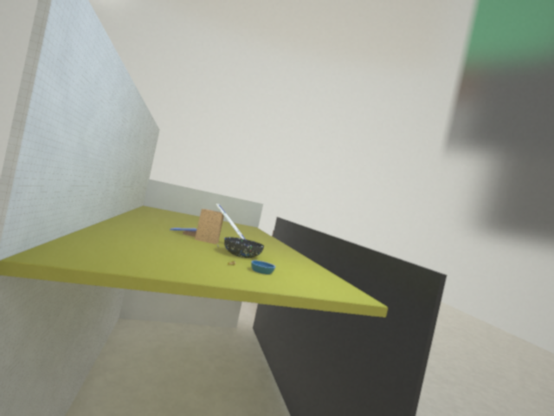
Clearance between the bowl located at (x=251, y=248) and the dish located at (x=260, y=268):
91 millimetres
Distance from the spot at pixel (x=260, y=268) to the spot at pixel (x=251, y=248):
163 millimetres
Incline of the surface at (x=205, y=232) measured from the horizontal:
90 deg
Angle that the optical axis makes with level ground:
0 deg
